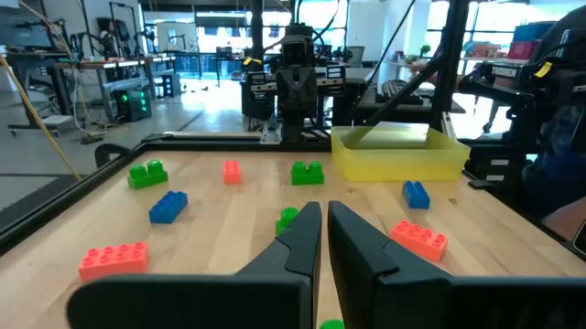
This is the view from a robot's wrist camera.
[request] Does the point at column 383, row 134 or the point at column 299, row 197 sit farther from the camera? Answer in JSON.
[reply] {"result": "point at column 383, row 134"}
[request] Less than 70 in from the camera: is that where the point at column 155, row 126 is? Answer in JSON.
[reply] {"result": false}
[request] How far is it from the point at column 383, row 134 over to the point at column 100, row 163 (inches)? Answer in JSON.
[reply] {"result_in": 25.6}
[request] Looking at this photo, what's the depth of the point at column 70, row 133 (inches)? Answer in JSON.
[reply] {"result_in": 143.3}
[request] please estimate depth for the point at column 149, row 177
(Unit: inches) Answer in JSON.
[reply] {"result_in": 21.3}
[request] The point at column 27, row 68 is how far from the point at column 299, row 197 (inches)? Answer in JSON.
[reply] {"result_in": 181.0}
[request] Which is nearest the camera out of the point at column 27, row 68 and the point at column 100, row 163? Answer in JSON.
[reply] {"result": "point at column 100, row 163"}
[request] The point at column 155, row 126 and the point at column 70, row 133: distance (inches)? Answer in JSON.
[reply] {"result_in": 41.9}
